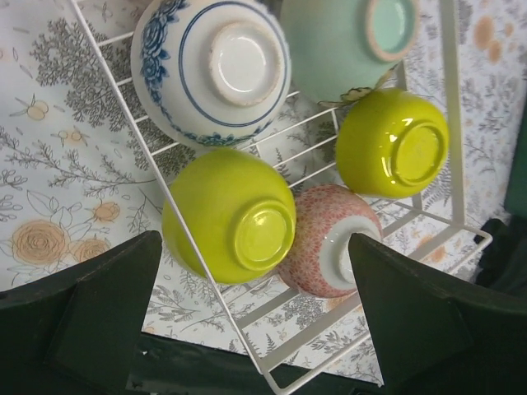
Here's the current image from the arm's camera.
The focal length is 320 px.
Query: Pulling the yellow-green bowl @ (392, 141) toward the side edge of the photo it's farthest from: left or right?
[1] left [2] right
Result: [1] left
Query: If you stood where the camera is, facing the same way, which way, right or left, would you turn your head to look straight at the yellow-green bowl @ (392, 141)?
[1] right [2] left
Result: [1] right
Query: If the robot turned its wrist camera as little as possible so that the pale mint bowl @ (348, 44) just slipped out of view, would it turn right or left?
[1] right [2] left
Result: [2] left
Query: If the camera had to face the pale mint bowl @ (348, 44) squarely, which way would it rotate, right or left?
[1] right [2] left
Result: [1] right
